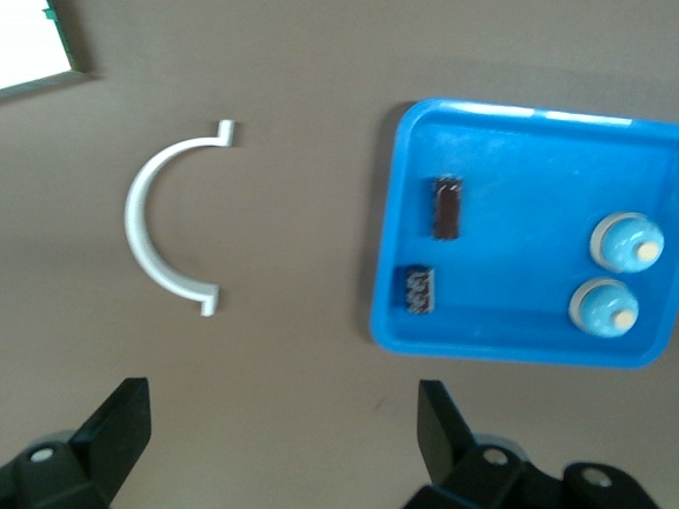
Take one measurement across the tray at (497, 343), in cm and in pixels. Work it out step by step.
Actual size ≈ 26.4 cm
Edge pixels: (521, 361), (546, 110)
Size in pixels = sqrt((546 - 521)^2 + (361 - 110)^2) = 252 px
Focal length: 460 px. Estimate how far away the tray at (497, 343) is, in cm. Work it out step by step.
Depth = focal length * actual size / size in pixels = 460 * 26.4 / 252 = 48.2 cm
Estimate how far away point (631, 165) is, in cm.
47.9
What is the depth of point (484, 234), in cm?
48.8
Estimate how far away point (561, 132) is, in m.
0.45
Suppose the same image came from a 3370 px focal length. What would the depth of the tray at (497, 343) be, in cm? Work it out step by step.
Depth = focal length * actual size / size in pixels = 3370 * 26.4 / 252 = 353.0 cm
